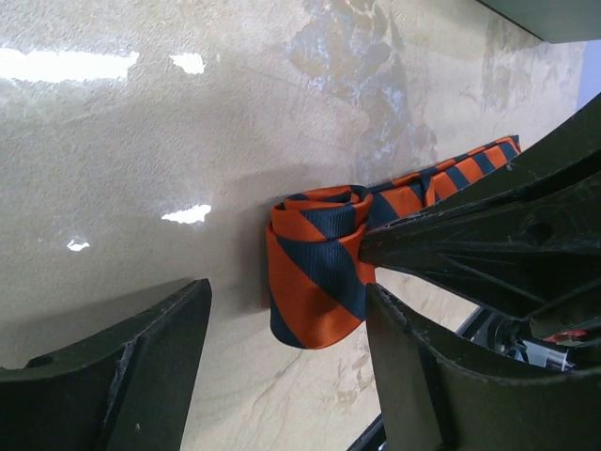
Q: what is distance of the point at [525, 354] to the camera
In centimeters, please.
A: 48.5 cm
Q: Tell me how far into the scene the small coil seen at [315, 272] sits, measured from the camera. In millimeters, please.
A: 153 mm
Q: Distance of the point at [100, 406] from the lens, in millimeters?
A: 68 mm
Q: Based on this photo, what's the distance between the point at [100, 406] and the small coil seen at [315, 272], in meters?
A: 0.096 m
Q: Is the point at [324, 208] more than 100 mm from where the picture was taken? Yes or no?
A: yes
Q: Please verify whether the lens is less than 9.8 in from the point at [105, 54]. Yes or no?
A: yes
